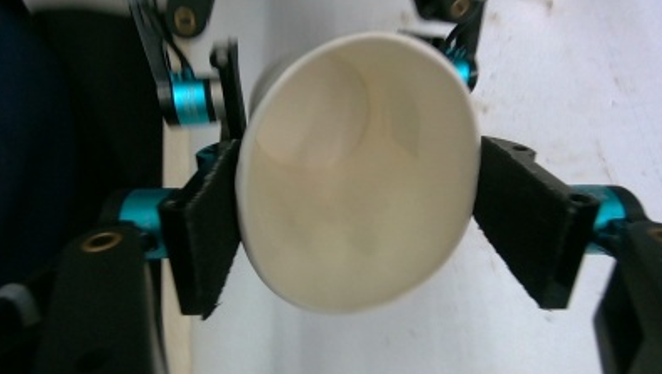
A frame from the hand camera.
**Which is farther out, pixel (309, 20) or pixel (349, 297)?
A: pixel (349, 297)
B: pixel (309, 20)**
B: pixel (309, 20)

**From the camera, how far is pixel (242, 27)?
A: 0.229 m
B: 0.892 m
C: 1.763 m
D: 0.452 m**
A: 0.229 m

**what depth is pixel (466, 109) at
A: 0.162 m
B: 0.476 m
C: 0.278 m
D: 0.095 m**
D: 0.095 m

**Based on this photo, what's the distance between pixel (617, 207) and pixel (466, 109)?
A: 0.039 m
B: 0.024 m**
A: 0.039 m

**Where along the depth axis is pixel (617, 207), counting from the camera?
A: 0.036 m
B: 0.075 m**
B: 0.075 m

